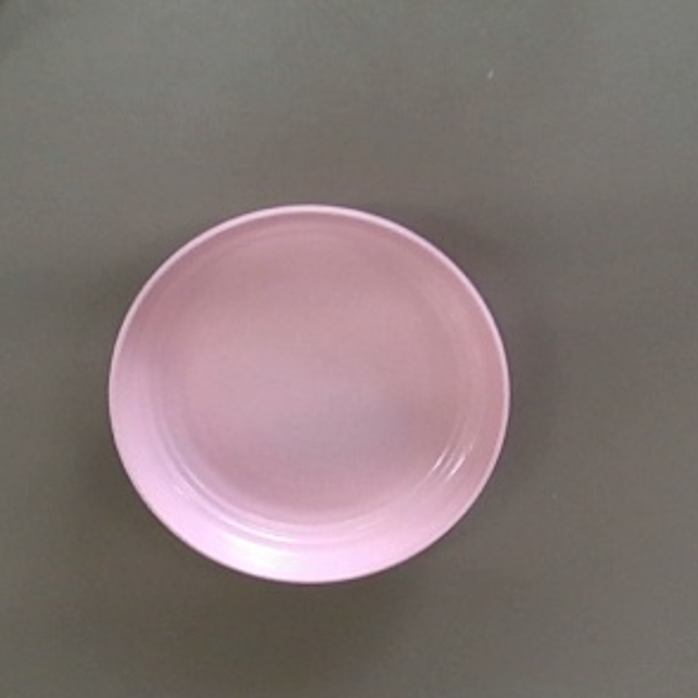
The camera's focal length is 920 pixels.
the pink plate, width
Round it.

20cm

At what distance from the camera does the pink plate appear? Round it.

48cm

